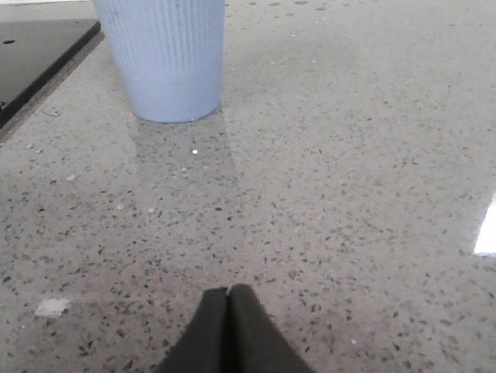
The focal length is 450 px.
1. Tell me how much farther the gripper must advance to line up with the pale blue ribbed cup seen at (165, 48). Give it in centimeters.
Around 15.0 cm to go.
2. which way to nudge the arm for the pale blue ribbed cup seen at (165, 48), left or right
Left for the pale blue ribbed cup seen at (165, 48).
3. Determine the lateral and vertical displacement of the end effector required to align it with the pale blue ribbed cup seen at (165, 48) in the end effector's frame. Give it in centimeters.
The alignment correction needed for the pale blue ribbed cup seen at (165, 48) in the gripper's own frame is 3.3 cm to the left and 6.2 cm up.
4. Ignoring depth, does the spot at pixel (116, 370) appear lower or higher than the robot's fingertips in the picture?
In the picture, the spot at pixel (116, 370) appears lower than the robot's fingertips.
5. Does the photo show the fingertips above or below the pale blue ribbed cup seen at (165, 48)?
In the photo, the fingertips are below the pale blue ribbed cup seen at (165, 48).
